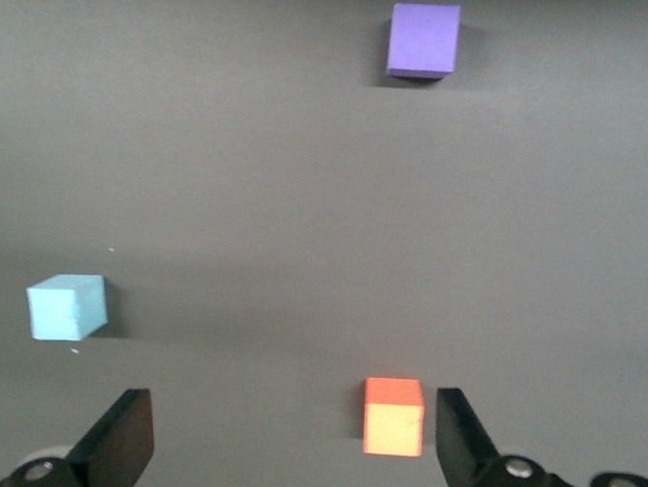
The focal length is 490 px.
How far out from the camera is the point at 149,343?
2.021 ft

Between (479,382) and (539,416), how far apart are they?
0.084m

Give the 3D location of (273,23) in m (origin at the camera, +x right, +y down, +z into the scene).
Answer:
(-0.055, -0.239, 0.520)

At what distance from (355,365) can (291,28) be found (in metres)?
0.397

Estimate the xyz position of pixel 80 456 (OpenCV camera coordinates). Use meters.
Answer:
(-0.059, 0.051, 0.116)

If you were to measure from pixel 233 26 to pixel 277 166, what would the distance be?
15.9cm

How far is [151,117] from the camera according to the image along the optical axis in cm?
55.4

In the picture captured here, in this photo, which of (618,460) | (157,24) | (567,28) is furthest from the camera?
(618,460)

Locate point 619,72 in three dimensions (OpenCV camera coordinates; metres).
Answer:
(0.307, -0.178, 0.501)

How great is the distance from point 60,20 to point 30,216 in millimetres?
236

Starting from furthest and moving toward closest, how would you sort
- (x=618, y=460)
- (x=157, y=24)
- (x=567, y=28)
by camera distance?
(x=618, y=460) → (x=157, y=24) → (x=567, y=28)

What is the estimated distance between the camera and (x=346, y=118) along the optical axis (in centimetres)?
53.5

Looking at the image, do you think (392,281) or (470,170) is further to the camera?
(392,281)

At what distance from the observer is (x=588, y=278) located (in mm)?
549

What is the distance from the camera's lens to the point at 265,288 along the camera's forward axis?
1.921 ft

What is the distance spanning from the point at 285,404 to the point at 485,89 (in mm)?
441

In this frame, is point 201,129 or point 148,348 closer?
point 201,129

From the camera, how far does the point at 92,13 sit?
53.4cm

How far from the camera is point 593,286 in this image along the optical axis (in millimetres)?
551

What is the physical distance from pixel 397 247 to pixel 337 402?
21.0cm

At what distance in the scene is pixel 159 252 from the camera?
588 mm

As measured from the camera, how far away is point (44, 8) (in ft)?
1.763
